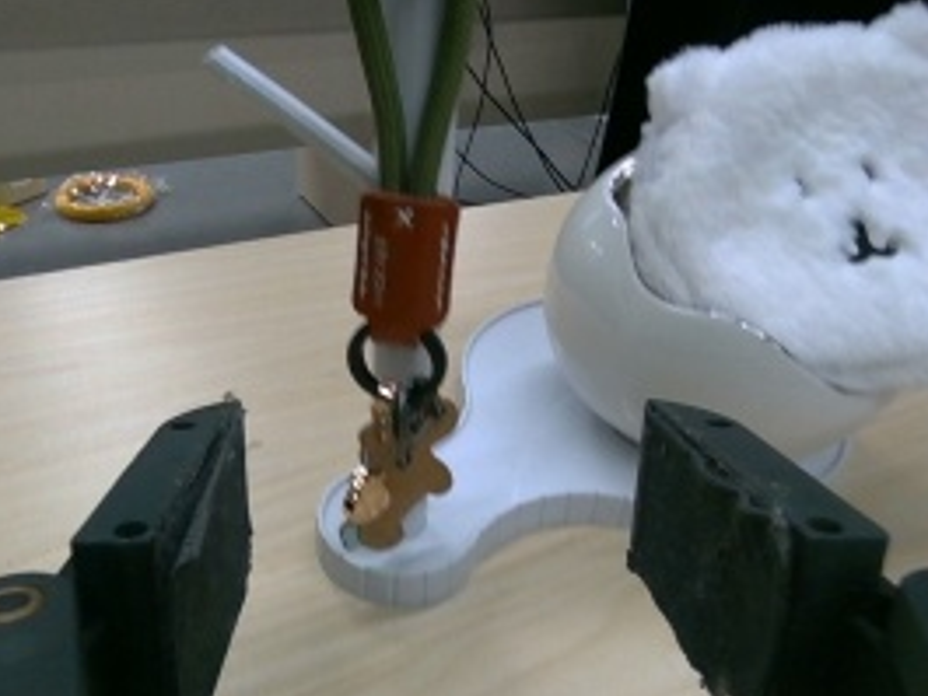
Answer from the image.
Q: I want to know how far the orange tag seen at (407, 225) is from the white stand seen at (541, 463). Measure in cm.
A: They're about 14.4 centimetres apart.
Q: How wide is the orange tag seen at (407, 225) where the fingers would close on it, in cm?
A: 2.3 centimetres wide.
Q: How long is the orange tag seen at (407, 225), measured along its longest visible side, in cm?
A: 3.7 centimetres end to end.
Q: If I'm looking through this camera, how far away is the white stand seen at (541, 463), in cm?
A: The camera is 29.8 centimetres from the white stand seen at (541, 463).
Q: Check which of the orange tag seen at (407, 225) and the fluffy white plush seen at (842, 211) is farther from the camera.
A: That's the fluffy white plush.
